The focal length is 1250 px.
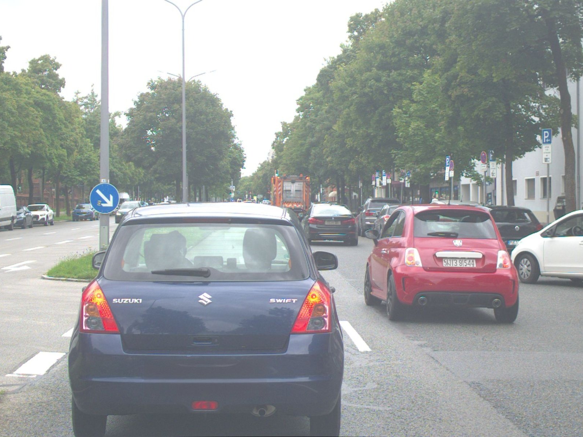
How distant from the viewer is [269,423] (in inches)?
286

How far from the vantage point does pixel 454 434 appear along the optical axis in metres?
8.27

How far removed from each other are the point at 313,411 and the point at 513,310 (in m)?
7.93

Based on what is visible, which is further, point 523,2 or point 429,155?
point 429,155

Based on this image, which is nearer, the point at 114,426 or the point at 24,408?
the point at 114,426

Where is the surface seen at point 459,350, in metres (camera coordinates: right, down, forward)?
(1.73, 1.36, 12.91)

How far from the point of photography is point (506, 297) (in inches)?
574

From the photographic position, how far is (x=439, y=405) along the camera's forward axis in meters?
9.33

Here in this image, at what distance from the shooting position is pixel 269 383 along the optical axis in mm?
7046

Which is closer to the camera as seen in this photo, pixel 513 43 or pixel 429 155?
pixel 513 43

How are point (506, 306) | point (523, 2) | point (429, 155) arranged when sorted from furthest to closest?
point (429, 155)
point (523, 2)
point (506, 306)

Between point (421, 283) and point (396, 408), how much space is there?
18.0ft

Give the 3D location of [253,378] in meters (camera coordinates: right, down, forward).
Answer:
(-0.22, 0.92, 7.23)

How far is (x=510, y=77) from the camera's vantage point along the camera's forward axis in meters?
34.7

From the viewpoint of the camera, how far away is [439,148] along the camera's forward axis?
5156 centimetres

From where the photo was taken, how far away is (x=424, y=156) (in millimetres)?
52574

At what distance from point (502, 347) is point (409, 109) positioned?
39.4m

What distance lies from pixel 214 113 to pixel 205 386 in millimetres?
67854

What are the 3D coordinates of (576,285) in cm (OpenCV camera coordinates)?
(532, 124, 2342)

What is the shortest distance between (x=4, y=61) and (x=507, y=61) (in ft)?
144

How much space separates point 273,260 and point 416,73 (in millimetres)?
50052

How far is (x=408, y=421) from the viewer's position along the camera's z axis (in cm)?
871

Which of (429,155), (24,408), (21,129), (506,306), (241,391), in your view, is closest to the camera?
(241,391)
